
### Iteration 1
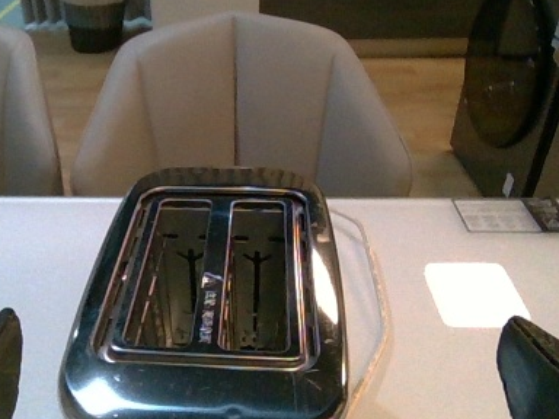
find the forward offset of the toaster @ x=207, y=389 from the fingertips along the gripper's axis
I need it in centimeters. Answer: 12.6 centimeters

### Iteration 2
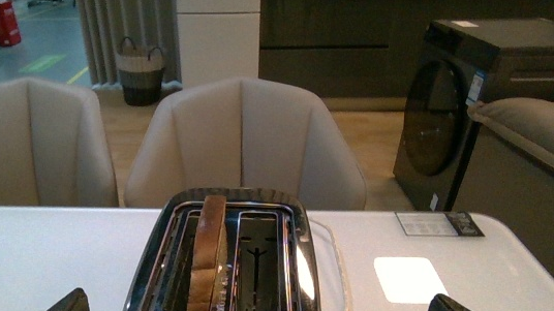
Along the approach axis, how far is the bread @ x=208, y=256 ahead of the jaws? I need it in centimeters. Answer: 18.9 centimeters
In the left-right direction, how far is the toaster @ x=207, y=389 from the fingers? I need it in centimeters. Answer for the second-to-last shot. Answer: 1.0 centimeters left
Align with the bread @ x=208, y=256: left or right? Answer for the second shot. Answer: left
